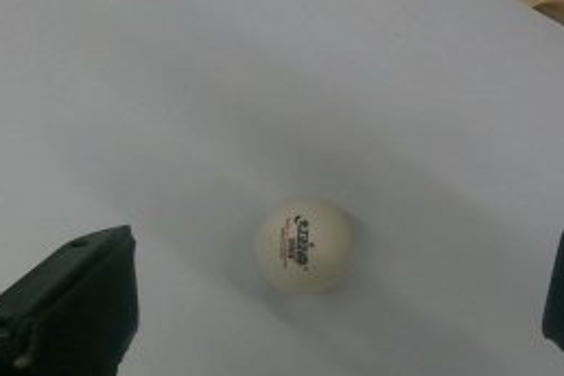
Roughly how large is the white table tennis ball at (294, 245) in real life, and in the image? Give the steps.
Actual size ≈ 3.7 cm
Edges: (256, 245), (350, 245)
Size in pixels = 350 - 256 = 94 px
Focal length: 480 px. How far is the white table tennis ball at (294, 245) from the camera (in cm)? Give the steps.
Depth = focal length · actual size / size in pixels = 480 · 3.7 / 94 = 18.9 cm
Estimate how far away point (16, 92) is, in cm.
23.1
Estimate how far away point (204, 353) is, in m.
0.205
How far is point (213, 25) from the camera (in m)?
0.247
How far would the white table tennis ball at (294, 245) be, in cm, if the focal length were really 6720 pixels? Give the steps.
Depth = focal length · actual size / size in pixels = 6720 · 3.7 / 94 = 264.5 cm
